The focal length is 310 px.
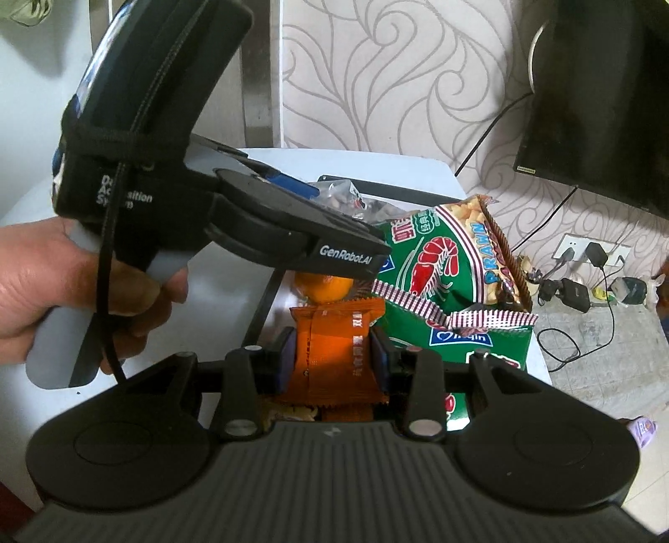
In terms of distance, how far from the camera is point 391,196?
12.31 inches

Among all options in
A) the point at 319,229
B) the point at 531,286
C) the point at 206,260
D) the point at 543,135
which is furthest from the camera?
the point at 531,286

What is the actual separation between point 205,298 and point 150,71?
206 millimetres

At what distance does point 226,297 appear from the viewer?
0.805ft

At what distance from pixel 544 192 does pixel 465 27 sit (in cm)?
41.5

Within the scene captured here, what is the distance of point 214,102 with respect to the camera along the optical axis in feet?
1.595

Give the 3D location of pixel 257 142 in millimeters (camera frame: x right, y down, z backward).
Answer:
(-136, -220, -531)

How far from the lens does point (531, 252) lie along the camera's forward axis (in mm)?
722

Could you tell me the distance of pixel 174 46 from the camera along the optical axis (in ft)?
0.198

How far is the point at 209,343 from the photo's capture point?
21.2 cm

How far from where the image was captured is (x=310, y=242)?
107mm

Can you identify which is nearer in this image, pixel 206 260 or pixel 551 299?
pixel 206 260

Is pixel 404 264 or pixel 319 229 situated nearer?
pixel 319 229

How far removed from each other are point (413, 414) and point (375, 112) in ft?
1.889

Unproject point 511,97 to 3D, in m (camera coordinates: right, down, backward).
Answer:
(0.349, -0.322, -0.477)

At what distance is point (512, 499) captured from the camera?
0.107ft

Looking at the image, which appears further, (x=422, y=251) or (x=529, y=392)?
(x=422, y=251)

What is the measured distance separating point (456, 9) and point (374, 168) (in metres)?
0.350

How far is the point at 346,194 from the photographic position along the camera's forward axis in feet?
0.833

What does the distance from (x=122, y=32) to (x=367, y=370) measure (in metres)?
0.148

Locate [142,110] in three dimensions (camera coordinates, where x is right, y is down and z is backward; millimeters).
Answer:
(-51, -41, -65)

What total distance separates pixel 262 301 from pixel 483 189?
0.595m

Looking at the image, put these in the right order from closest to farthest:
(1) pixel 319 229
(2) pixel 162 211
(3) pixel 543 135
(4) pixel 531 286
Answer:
1. (2) pixel 162 211
2. (1) pixel 319 229
3. (3) pixel 543 135
4. (4) pixel 531 286
